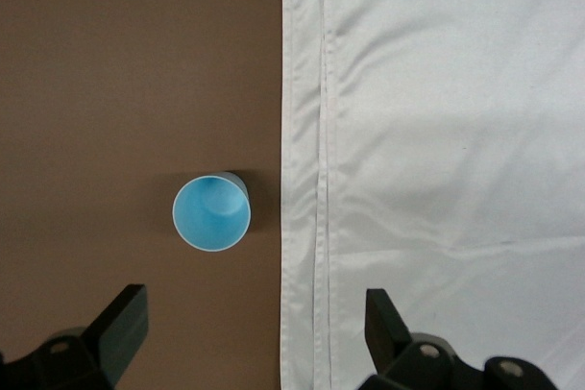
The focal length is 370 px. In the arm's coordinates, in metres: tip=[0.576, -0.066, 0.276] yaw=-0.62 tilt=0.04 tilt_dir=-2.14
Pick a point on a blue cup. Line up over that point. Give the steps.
Blue cup: at (212, 215)
Spot straight below the gripper: (271, 187)
Offset right in the picture ≈ -0.071 m
Offset up in the picture ≈ -0.033 m
Picture right, in the arm's axes = (cos(yaw), sin(yaw)) = (cos(-0.62), sin(-0.62)) = (0.814, -0.581)
Picture up, in the arm's axes = (-sin(yaw), cos(yaw)) = (0.581, 0.814)
Move = offset right × picture right + offset up × picture up = -0.071 × (0.814, -0.581) + (-0.033) × (0.581, 0.814) = (-0.077, 0.014) m
Target = tip + move = (0.576, -0.066) + (-0.077, 0.014) = (0.499, -0.052) m
Length of the move = √((-0.077)² + 0.014²) = 0.078 m
Lined up to begin with (within 0.02 m)? 0.078 ≥ 0.02, so no
